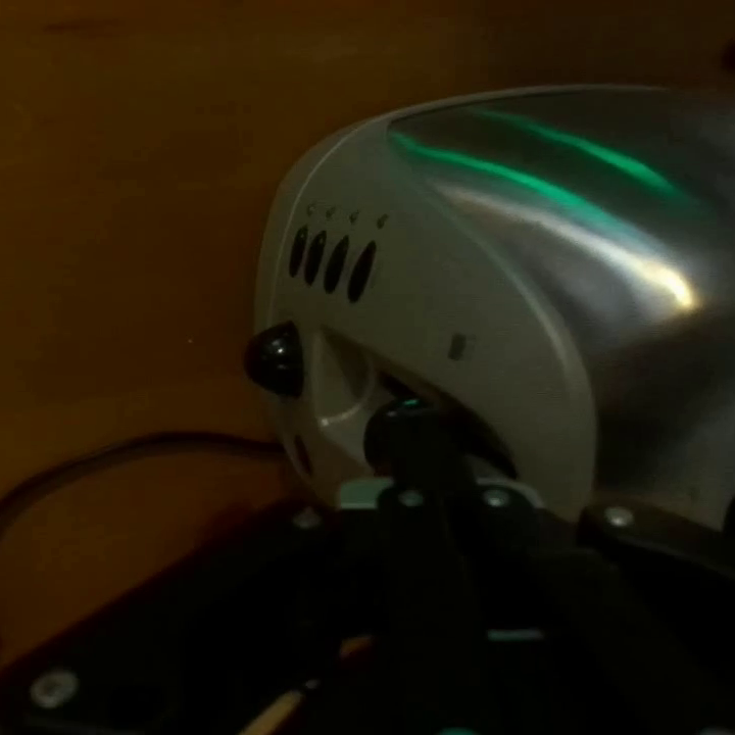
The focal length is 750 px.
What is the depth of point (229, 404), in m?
0.324
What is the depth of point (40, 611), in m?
0.329
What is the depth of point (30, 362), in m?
0.294
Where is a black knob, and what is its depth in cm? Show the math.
Position in the image: (276, 359)
Opposite edges: (273, 327), (273, 392)
Span in the image = 392 - 327 = 65 px
Actual span ≈ 2.2 cm
Distance = focal length × actual span / span in the image = 750 × 2.2 / 65 = 25.4 cm
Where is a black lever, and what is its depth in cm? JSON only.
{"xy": [387, 434], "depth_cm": 15.8}
